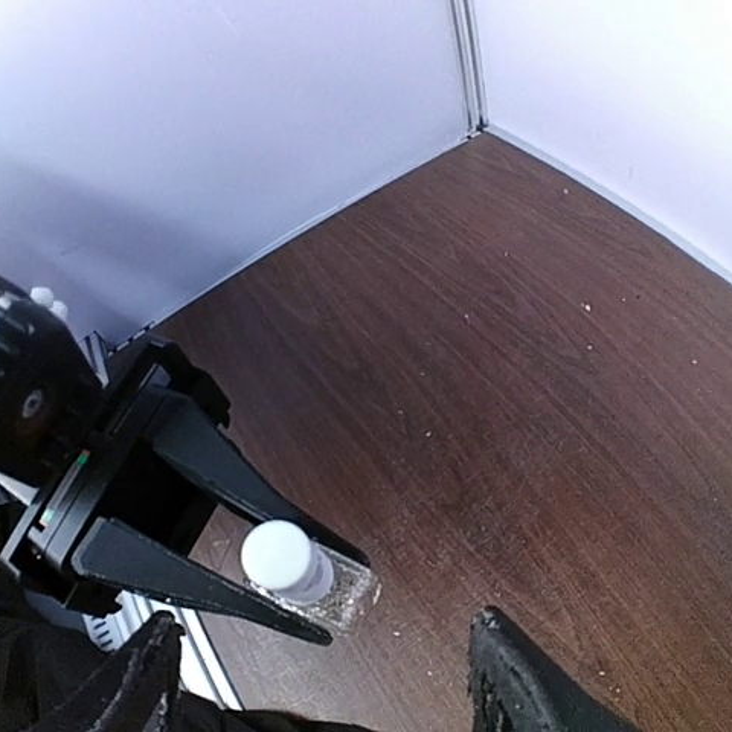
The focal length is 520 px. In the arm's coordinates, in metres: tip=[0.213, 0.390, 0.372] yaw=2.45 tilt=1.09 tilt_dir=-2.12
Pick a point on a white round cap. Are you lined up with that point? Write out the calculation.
White round cap: pixel (276, 548)
Spot straight below the gripper: (443, 683)
Gap right in the picture ≈ -0.017 m
Gap up in the picture ≈ 0.026 m
Picture right, in the arm's axes = (cos(yaw), sin(yaw)) = (cos(2.45), sin(2.45)) = (-0.770, 0.638)
Picture up, in the arm's axes = (-sin(yaw), cos(yaw)) = (-0.638, -0.770)
Move = gap right × picture right + gap up × picture up = -0.017 × (-0.770, 0.638) + 0.026 × (-0.638, -0.770) = (-0.003, -0.031) m
Goal = tip + move = (0.213, 0.390) + (-0.003, -0.031) = (0.210, 0.359) m
Distance to move = √((-0.003)² + (-0.031)²) = 0.031 m
Lined up (within 0.02 m)? 0.031 ≥ 0.02, so no
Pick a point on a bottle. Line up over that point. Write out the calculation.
Bottle: pixel (311, 580)
Spot straight below the gripper: (443, 683)
Gap right in the picture ≈ -0.010 m
Gap up in the picture ≈ 0.019 m
Picture right, in the arm's axes = (cos(yaw), sin(yaw)) = (cos(2.45), sin(2.45)) = (-0.770, 0.638)
Picture up, in the arm's axes = (-sin(yaw), cos(yaw)) = (-0.638, -0.770)
Move = gap right × picture right + gap up × picture up = -0.010 × (-0.770, 0.638) + 0.019 × (-0.638, -0.770) = (-0.004, -0.021) m
Goal = tip + move = (0.213, 0.390) + (-0.004, -0.021) = (0.209, 0.369) m
Distance to move = √((-0.004)² + (-0.021)²) = 0.021 m
Lined up already (within 0.02 m)? 0.021 ≥ 0.02, so no
